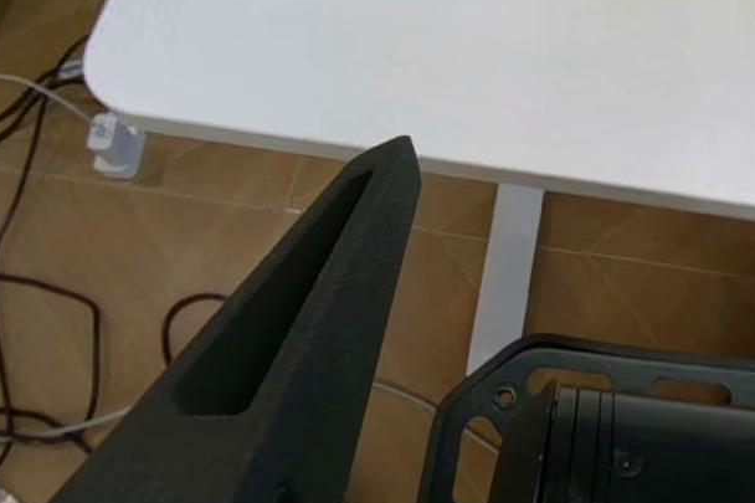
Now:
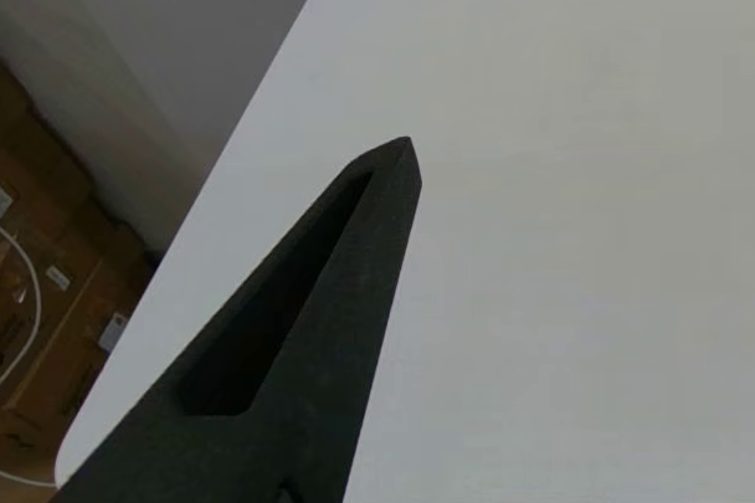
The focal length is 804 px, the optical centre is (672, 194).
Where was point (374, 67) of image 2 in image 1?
out of view
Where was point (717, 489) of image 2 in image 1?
[645, 177]
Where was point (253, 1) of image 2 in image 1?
out of view
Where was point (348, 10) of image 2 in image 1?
out of view
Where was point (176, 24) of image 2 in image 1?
out of view
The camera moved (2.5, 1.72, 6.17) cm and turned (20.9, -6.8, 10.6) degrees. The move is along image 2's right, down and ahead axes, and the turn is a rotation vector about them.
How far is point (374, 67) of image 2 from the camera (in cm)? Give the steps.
In image 1: out of view, so can't triangulate
Depth ~ 44.2 cm
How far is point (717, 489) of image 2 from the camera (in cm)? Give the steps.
In image 1: (645, 177)
Lens distortion: small
Without the rotation = (645, 177) rotated by (-20.9, 6.8, -10.6) degrees = (768, 477)
Disparity in x = 768 - 717 = 51 px
Pixels from centre = 768 - 672 = 96 px
Depth = (focal length * move right - pixels from centre * move ahead) / disparity = (804 * 2.5 - 96 * 6.17) / 51 = (2010 - 592.32) / 51 = 1417.68 / 51 = 27.8 cm
